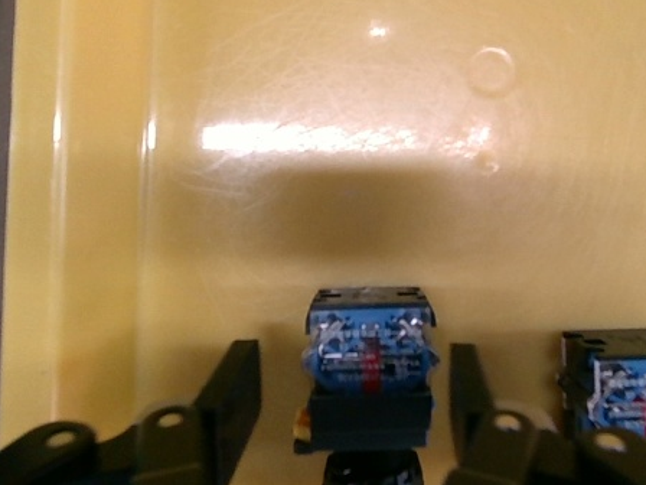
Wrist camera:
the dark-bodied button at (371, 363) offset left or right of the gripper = right 0.4 cm
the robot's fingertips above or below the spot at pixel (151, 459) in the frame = above
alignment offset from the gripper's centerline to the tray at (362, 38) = right 0.1 cm, up 9.9 cm
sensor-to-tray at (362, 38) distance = 17.8 cm
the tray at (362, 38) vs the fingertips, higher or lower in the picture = higher
